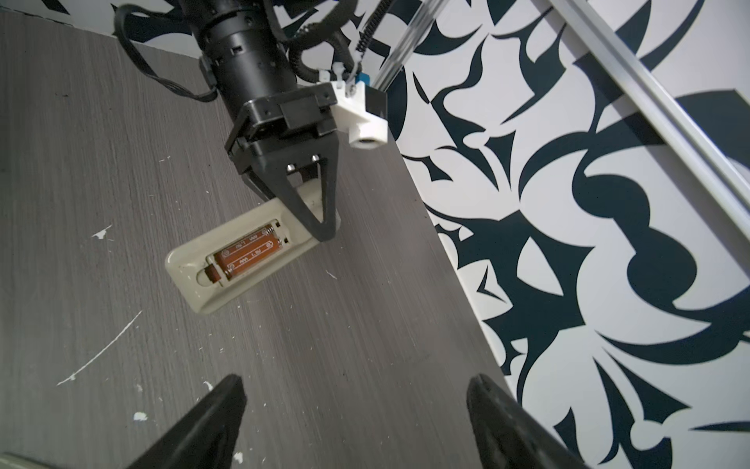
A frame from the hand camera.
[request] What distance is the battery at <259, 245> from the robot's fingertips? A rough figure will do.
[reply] 0.14 meters
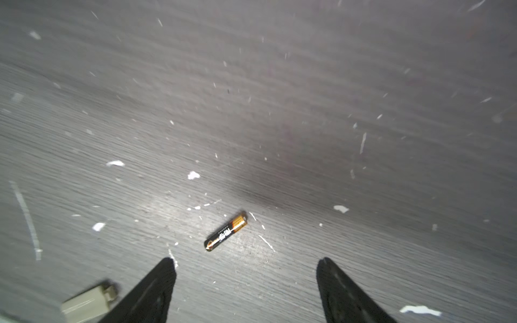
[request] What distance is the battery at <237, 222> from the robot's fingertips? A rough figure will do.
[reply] 0.06 meters
